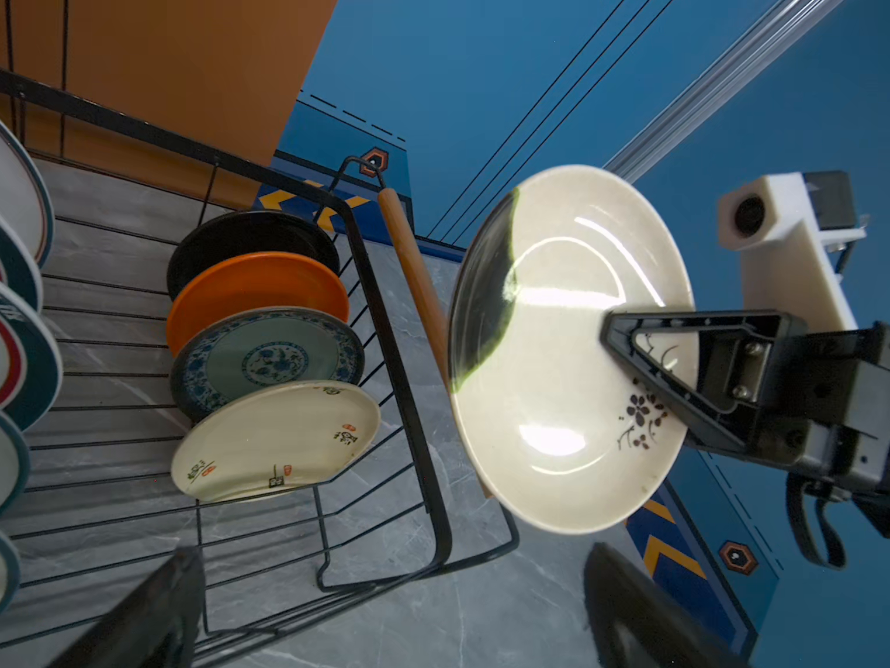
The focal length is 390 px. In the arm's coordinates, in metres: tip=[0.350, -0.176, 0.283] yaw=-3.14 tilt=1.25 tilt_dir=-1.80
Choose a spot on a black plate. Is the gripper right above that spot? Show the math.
Black plate: at (236, 234)
Going straight down, the gripper lands at: (159, 662)
Error right in the image ≈ -0.056 m (measured parallel to the ground, though from here the point appears right of the landing spot)
Error up in the image ≈ 0.242 m
Image right, in the arm's axes = (cos(yaw), sin(yaw)) = (cos(-3.14), sin(-3.14)) = (-1.000, -0.002)
Image up, in the arm's axes = (-sin(yaw), cos(yaw)) = (0.002, -1.000)
Move = error right × image right + error up × image up = -0.056 × (-1.000, -0.002) + 0.242 × (0.002, -1.000) = (0.056, -0.242) m
New position = tip + move = (0.350, -0.176) + (0.056, -0.242) = (0.406, -0.418) m
Distance to move = √(0.056² + (-0.242)²) = 0.248 m
Lined up (within 0.02 m)? 0.248 ≥ 0.02, so no
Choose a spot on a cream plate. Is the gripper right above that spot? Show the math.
Cream plate: at (571, 438)
Going straight down, the gripper lands at: (159, 662)
Error right in the image ≈ 0.109 m
Error up in the image ≈ 0.068 m
Image right, in the arm's axes = (cos(yaw), sin(yaw)) = (cos(-3.14), sin(-3.14)) = (-1.000, -0.002)
Image up, in the arm's axes = (-sin(yaw), cos(yaw)) = (0.002, -1.000)
Move = error right × image right + error up × image up = 0.109 × (-1.000, -0.002) + 0.068 × (0.002, -1.000) = (-0.109, -0.068) m
New position = tip + move = (0.350, -0.176) + (-0.109, -0.068) = (0.241, -0.244) m
Distance to move = √((-0.109)² + (-0.068)²) = 0.128 m
Lined up (within 0.02 m)? 0.128 ≥ 0.02, so no
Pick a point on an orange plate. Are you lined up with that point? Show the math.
Orange plate: at (256, 280)
Going straight down, the gripper lands at: (159, 662)
Error right in the image ≈ -0.032 m (measured parallel to the ground, though from here the point appears right of the landing spot)
Error up in the image ≈ 0.210 m
Image right, in the arm's axes = (cos(yaw), sin(yaw)) = (cos(-3.14), sin(-3.14)) = (-1.000, -0.002)
Image up, in the arm's axes = (-sin(yaw), cos(yaw)) = (0.002, -1.000)
Move = error right × image right + error up × image up = -0.032 × (-1.000, -0.002) + 0.210 × (0.002, -1.000) = (0.032, -0.210) m
New position = tip + move = (0.350, -0.176) + (0.032, -0.210) = (0.382, -0.386) m
Distance to move = √(0.032² + (-0.210)²) = 0.212 m
Lined up (within 0.02 m)? 0.212 ≥ 0.02, so no
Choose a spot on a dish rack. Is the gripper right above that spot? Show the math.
Dish rack: at (338, 526)
Going straight down, the gripper lands at: (159, 662)
Error right in the image ≈ 0.121 m
Error up in the image ≈ 0.101 m
Image right, in the arm's axes = (cos(yaw), sin(yaw)) = (cos(-3.14), sin(-3.14)) = (-1.000, -0.002)
Image up, in the arm's axes = (-sin(yaw), cos(yaw)) = (0.002, -1.000)
Move = error right × image right + error up × image up = 0.121 × (-1.000, -0.002) + 0.101 × (0.002, -1.000) = (-0.121, -0.101) m
New position = tip + move = (0.350, -0.176) + (-0.121, -0.101) = (0.229, -0.277) m
Distance to move = √((-0.121)² + (-0.101)²) = 0.158 m
Lined up (within 0.02 m)? 0.158 ≥ 0.02, so no
